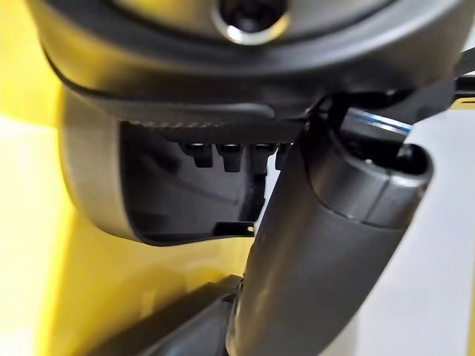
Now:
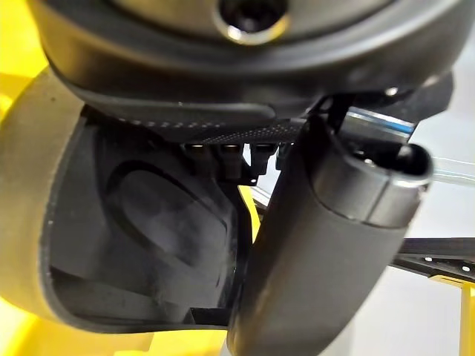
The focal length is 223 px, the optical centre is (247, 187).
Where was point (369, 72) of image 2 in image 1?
on the gripper
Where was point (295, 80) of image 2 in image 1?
on the gripper
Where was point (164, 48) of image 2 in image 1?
on the gripper
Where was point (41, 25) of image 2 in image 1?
on the gripper
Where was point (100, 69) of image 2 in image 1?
on the gripper
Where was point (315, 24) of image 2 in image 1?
on the gripper
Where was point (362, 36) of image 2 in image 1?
on the gripper
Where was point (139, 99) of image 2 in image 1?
on the gripper
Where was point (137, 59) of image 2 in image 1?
on the gripper
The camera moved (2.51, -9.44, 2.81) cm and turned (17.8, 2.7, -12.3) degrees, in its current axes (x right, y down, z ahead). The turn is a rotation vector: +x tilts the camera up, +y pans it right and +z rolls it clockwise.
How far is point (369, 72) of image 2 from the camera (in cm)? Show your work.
In image 1: it moves with the camera, so can't triangulate
Depth by eye ≈ 4.7 cm
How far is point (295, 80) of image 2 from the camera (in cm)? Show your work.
In image 1: it moves with the camera, so can't triangulate
Depth by eye ≈ 4.9 cm
